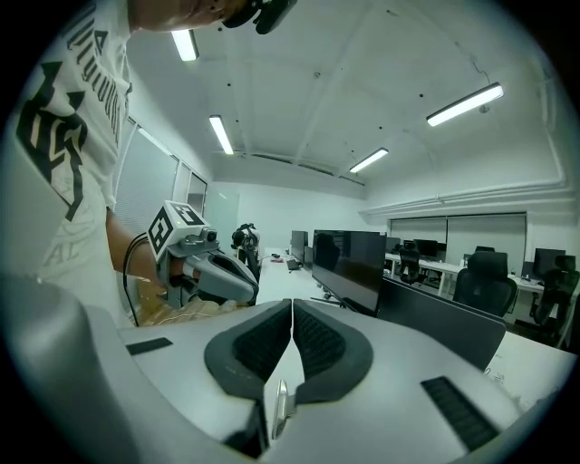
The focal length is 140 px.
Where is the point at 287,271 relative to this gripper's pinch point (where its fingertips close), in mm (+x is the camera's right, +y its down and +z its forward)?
(-45, 369, 1371)

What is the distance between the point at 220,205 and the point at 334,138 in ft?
11.468

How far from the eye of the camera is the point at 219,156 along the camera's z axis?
3.644m

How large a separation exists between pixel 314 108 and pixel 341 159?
1.983m

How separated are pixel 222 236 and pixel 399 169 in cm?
528.2

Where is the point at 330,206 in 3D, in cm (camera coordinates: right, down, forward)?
(121.7, -87.2, 426.0)

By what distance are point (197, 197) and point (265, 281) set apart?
3207mm

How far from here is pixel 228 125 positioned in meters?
2.671

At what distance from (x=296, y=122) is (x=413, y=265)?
12.894 ft

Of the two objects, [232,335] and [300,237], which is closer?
[232,335]

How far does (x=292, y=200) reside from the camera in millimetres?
4026

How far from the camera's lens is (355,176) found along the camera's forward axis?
4507 millimetres

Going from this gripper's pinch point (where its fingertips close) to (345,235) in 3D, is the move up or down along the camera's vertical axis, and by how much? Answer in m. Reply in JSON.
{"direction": "up", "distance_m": 0.044}

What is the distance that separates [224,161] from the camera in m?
3.675

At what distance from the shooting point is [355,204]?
4.471 meters

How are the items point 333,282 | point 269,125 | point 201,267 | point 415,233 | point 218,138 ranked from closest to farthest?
point 201,267
point 333,282
point 218,138
point 269,125
point 415,233

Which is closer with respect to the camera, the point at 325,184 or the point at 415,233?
the point at 415,233

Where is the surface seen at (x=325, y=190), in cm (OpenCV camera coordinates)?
(108.5, -138.5, 427.2)

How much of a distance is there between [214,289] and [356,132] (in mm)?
3614

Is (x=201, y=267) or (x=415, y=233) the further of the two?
(x=415, y=233)

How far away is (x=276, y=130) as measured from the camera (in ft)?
9.219

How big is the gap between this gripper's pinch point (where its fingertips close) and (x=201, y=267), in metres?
0.119

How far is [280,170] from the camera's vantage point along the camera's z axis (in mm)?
4040

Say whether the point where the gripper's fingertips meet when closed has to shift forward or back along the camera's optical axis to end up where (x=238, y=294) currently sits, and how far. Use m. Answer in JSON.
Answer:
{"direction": "forward", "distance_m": 0.056}

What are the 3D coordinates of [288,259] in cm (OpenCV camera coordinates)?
(-5.9, 41.3, 211.2)

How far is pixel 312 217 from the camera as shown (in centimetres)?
410.9

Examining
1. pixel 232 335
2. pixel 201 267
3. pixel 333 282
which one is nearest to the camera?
pixel 232 335
